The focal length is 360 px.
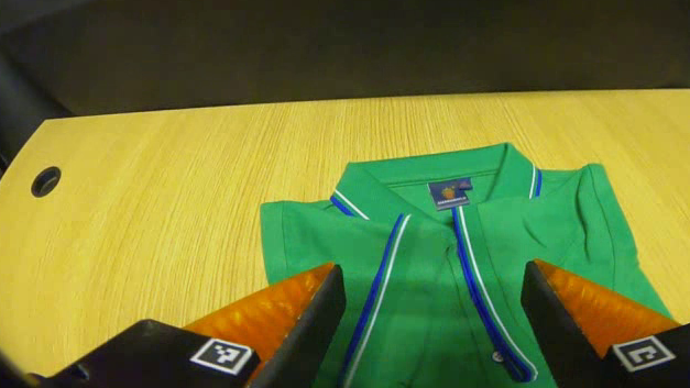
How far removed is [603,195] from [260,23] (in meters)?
0.347

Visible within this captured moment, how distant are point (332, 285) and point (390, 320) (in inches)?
3.22

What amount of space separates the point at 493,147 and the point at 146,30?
37.2 cm

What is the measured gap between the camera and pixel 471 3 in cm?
25.2

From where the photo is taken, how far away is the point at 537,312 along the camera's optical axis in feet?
0.389

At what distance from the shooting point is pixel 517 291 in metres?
0.195

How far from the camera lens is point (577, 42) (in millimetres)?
276

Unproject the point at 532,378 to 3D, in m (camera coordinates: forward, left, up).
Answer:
(0.159, -0.095, -0.130)

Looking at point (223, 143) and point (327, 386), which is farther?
point (223, 143)

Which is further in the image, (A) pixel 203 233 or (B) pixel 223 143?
(B) pixel 223 143

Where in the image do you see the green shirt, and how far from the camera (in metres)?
(441,278), 0.217 metres

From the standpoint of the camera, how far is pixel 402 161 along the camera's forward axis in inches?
11.44

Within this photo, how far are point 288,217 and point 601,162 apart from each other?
28.1 centimetres

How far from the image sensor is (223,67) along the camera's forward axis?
0.337 m

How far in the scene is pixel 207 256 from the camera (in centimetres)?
26.1

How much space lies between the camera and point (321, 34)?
0.297 m

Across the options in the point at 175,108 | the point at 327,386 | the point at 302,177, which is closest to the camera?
the point at 327,386

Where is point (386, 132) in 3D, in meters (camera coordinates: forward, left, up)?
(0.332, -0.040, 0.067)
